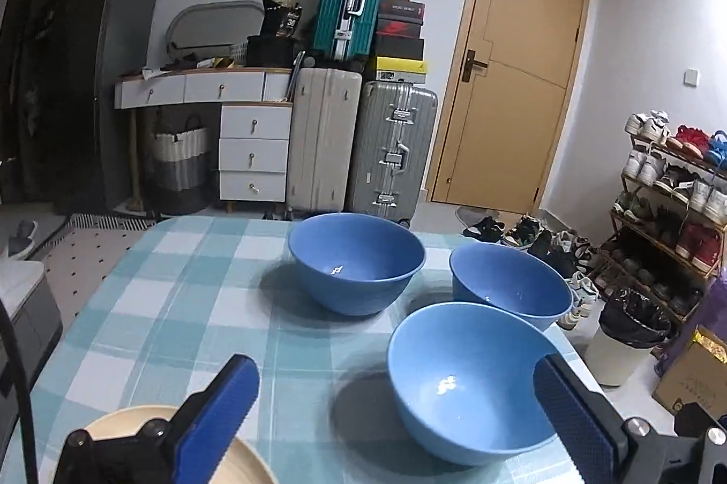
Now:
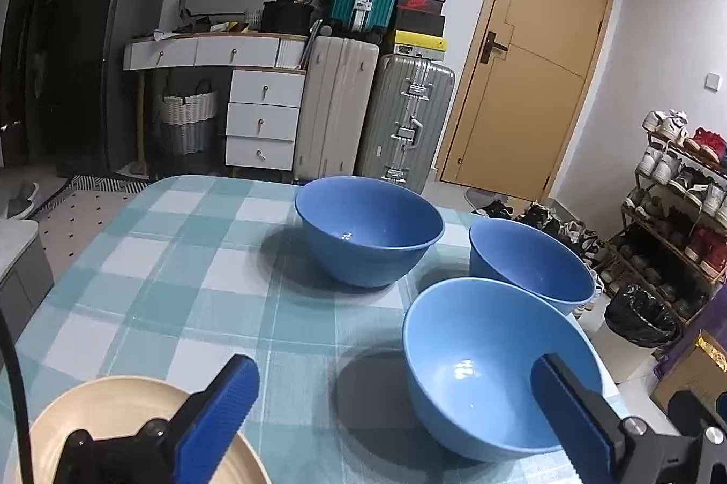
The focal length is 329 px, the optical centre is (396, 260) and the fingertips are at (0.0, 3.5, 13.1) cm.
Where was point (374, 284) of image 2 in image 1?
[365, 312]
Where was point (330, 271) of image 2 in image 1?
[324, 303]
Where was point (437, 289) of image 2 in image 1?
[418, 315]
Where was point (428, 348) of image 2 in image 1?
[412, 368]
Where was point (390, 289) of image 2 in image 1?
[380, 316]
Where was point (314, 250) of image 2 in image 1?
[308, 285]
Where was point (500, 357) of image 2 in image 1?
[483, 371]
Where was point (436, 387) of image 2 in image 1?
[420, 403]
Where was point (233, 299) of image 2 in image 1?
[237, 333]
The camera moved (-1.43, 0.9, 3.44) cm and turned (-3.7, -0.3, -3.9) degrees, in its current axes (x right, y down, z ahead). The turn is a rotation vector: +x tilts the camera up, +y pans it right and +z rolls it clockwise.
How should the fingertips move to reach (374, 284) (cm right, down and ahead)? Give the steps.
Match in image 1: (365, 312)
Lens distortion: small
Without the rotation = (365, 312) rotated by (3.7, 0.3, 3.9) degrees = (364, 288)
Parallax in x = 364 − 374 = -10 px
Pixels from centre = 364 − 396 = -32 px
Depth = (focal length × move right − pixels from centre × move ahead) / parallax = (329 × (-1.43) − (-32) × 3.44) / (-10) = (-470.47 − (-110.08)) / (-10) = -360.39 / (-10) = 36.0 cm
Right of the camera = (x − centre x) × depth / focal length = (374 − 396) × 36.0 / 329 = -2.4 cm
Down from the camera = (y − centre y) × depth / focal length = (284 − 260) × 36.0 / 329 = 2.6 cm
From the fingertips = (right, down, depth) − fingertips = (-2.4, 2.6, 36.0) − (0.0, 3.5, 13.1) = (-2.4, -0.9, 22.9) cm
If I closed now, would that point be between the fingertips? no
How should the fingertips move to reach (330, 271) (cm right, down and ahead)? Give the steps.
Match in image 1: (324, 303)
Lens distortion: small
Without the rotation = (324, 303) rotated by (3.7, 0.3, 3.9) degrees = (324, 277)
Parallax in x = 324 − 330 = -6 px, too small to triangulate
Depth ≈ 34.4 cm
Right of the camera = (x − centre x) × depth / focal length = (330 − 396) × 34.4 / 329 = -6.9 cm
Down from the camera = (y − centre y) × depth / focal length = (271 − 260) × 34.4 / 329 = 1.2 cm
From the fingertips = (right, down, depth) − fingertips = (-6.9, 1.2, 34.4) − (0.0, 3.5, 13.1) = (-6.9, -2.3, 21.3) cm
If I closed now, would that point be between the fingertips? no
